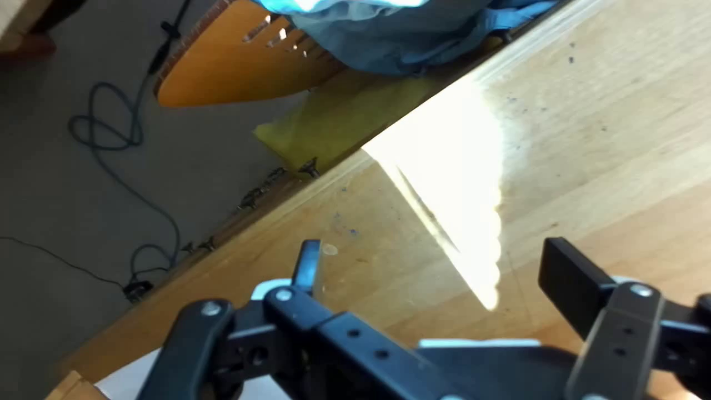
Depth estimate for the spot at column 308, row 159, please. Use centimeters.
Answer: 71.0 centimeters
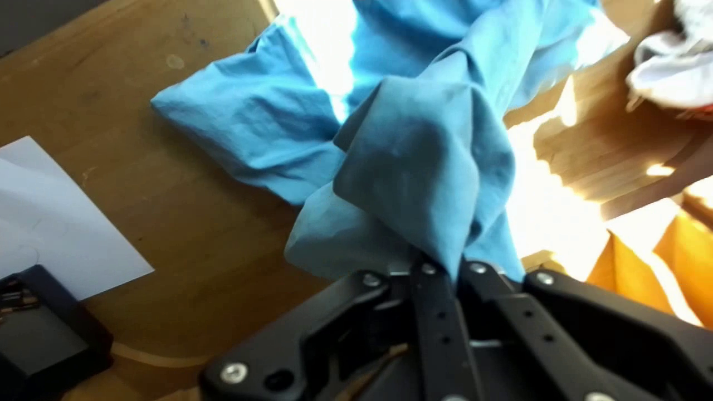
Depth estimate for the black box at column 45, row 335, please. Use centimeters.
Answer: 51.8 centimeters
